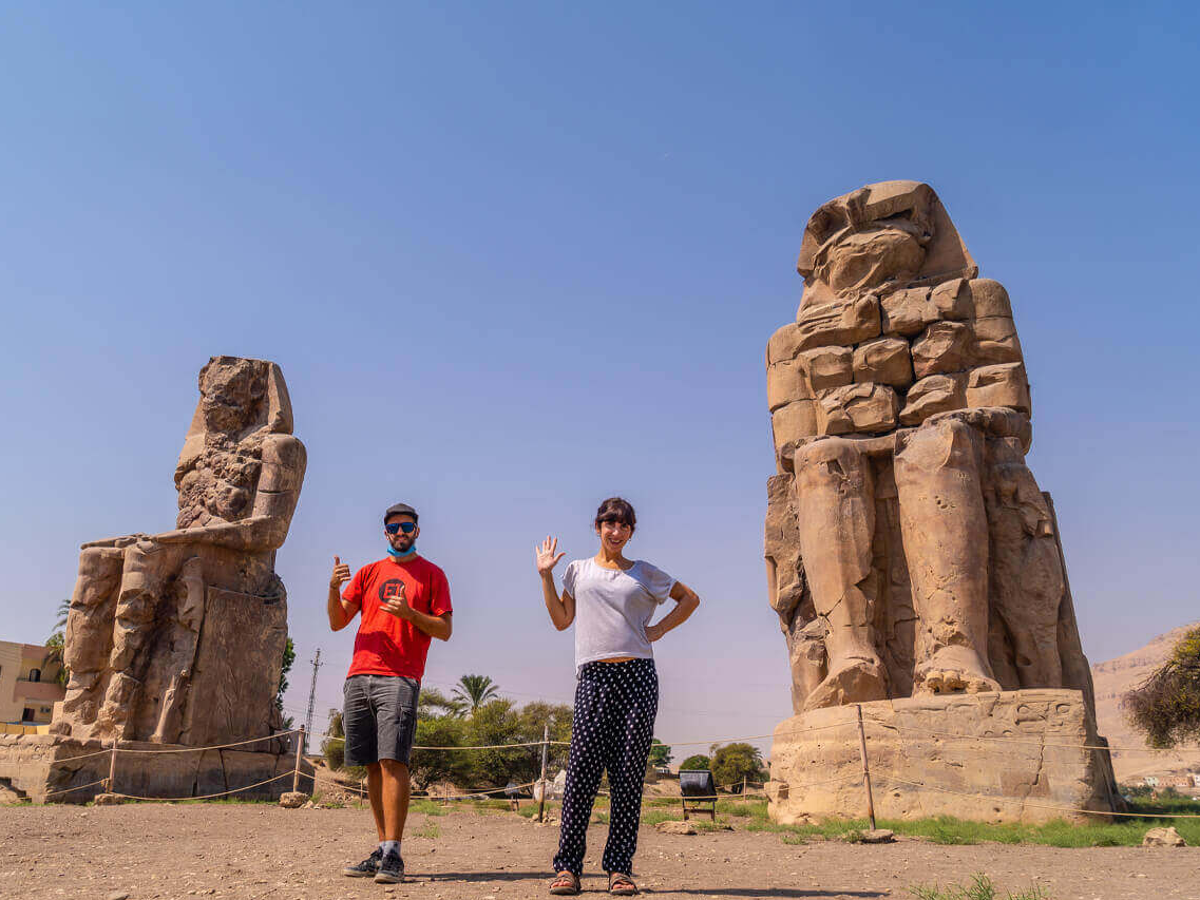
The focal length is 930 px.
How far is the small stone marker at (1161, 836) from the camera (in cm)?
520.7
